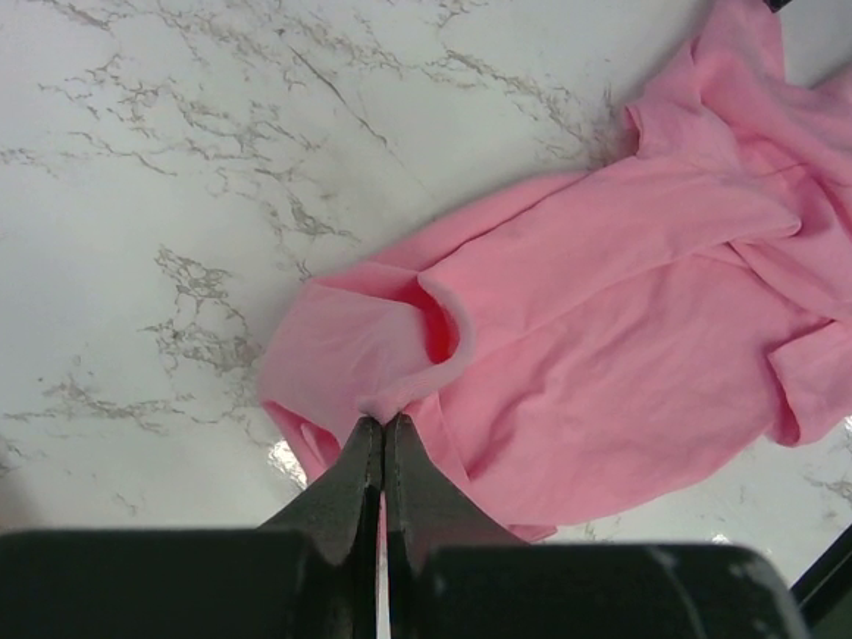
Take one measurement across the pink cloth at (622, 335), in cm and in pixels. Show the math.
Physical span ≈ 23.8 cm
Opposite edges: (519, 185), (714, 469)
Apparent span = √((714 − 519)² + (469 − 185)²) = 345 px
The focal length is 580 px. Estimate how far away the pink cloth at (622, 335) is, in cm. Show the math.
Distance = focal length × physical span / apparent span = 580 × 23.8 / 345 = 40.0 cm
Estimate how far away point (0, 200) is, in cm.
35.5
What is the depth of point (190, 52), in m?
0.362
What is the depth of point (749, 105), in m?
0.359
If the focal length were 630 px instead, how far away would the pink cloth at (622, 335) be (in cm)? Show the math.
Distance = focal length × physical span / apparent span = 630 × 23.8 / 345 = 43.5 cm
